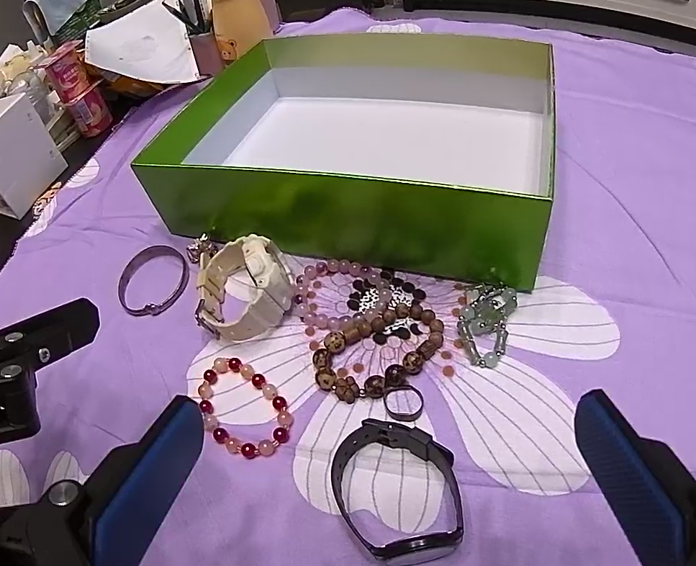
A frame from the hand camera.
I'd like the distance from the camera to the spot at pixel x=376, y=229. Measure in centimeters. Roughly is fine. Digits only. 25
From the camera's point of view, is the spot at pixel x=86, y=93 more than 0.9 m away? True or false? false
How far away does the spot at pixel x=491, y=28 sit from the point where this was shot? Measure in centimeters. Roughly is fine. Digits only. 50
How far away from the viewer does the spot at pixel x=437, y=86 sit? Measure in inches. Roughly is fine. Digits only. 15
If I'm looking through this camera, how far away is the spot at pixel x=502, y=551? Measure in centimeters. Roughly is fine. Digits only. 17
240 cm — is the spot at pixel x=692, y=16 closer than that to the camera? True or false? true
